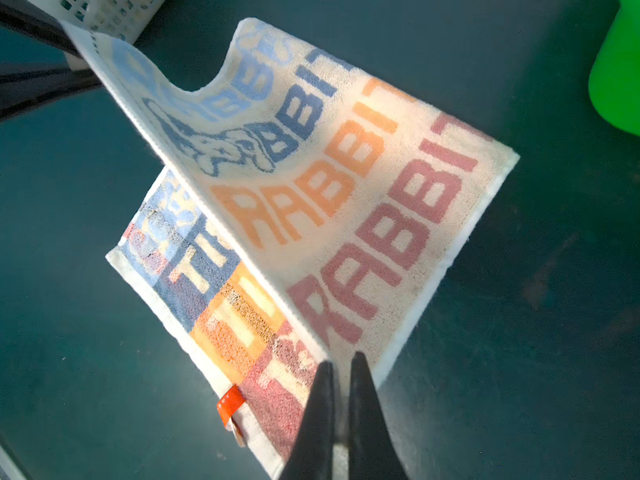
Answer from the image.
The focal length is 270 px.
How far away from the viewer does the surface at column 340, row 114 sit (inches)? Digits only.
8.3
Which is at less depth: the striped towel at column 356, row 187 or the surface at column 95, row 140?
striped towel at column 356, row 187
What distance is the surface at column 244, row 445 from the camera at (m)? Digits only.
0.215
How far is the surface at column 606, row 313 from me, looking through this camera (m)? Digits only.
0.164
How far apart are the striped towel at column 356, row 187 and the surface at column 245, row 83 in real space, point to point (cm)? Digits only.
14.4
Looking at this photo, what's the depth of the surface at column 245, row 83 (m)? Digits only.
0.241
